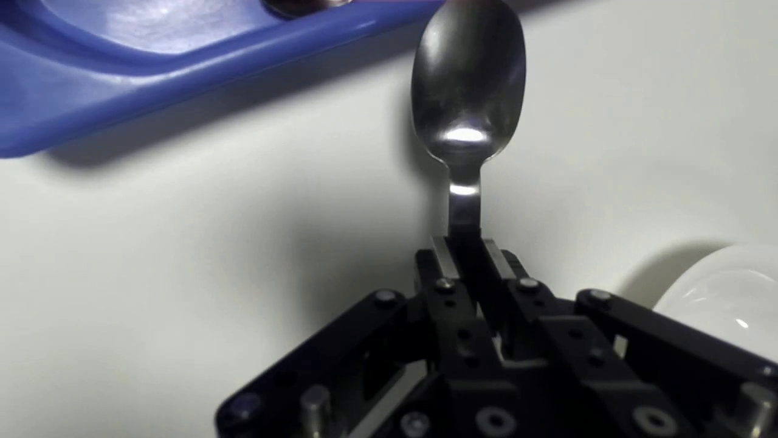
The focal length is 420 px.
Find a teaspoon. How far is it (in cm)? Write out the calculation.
Pixel: (468, 86)
Endpoints: (413, 117), (519, 117)
Size in pixels = 519 - 413 = 106 px
Actual size ≈ 4.1 cm
Depth = focal length * actual size / size in pixels = 420 * 4.1 / 106 = 16.2 cm
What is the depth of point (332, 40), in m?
0.148
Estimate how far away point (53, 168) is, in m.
0.164
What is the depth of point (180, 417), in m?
0.192
